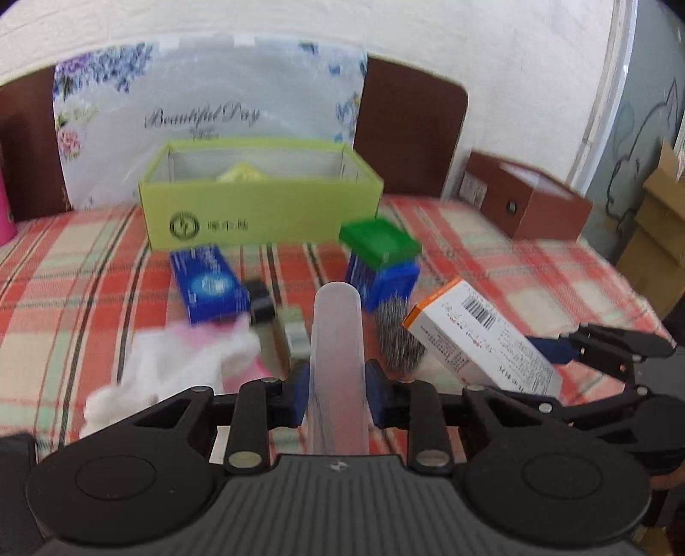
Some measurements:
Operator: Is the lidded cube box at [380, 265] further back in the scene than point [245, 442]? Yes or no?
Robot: Yes
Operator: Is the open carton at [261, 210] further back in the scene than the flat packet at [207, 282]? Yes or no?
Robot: Yes
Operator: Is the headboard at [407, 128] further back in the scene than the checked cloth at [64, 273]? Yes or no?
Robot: Yes
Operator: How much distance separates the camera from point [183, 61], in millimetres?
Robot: 317 millimetres
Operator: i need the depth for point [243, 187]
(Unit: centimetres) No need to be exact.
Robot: 31 centimetres
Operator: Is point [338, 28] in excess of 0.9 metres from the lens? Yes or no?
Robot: No
